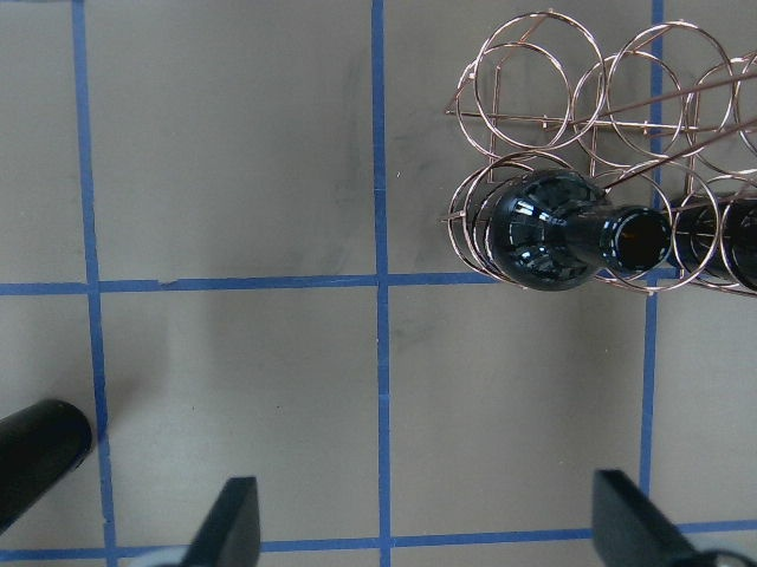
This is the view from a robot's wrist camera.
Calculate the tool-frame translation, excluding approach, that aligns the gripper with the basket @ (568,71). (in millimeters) right by 145 millimeters and up by 209 millimeters
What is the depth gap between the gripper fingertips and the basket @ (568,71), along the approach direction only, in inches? 12.7 inches
